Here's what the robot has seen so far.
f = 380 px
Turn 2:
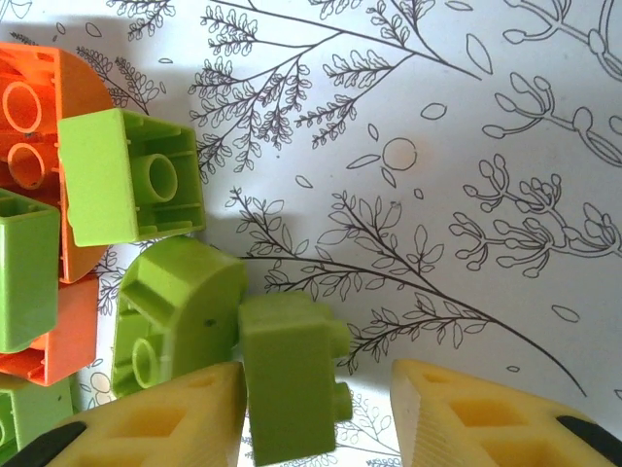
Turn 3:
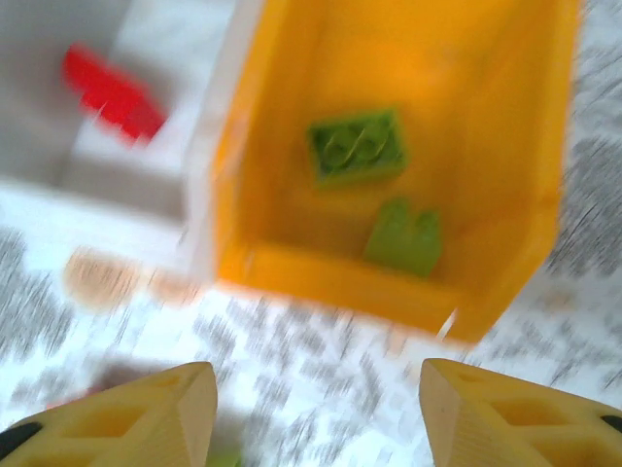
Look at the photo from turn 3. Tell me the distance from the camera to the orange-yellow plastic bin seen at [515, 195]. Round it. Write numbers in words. fourteen centimetres
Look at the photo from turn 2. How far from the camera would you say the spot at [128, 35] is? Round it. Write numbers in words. twelve centimetres
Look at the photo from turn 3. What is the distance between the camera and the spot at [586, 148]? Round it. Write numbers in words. twenty-two centimetres
